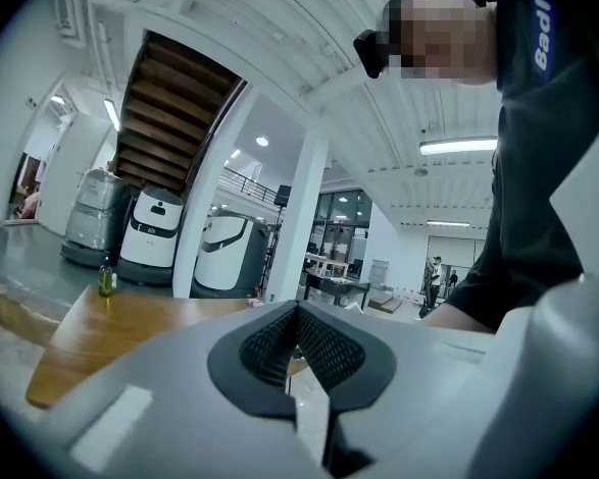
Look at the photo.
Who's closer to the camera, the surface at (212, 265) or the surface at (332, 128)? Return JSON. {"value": "surface at (212, 265)"}
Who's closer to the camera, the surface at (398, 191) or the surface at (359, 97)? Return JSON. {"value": "surface at (359, 97)"}
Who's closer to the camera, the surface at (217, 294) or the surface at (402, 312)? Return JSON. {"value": "surface at (217, 294)"}
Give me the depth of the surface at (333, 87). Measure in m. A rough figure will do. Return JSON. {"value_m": 1.1}
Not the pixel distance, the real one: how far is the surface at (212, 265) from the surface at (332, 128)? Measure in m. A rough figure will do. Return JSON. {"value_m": 2.1}
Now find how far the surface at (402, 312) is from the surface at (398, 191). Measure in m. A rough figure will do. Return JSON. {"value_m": 3.2}
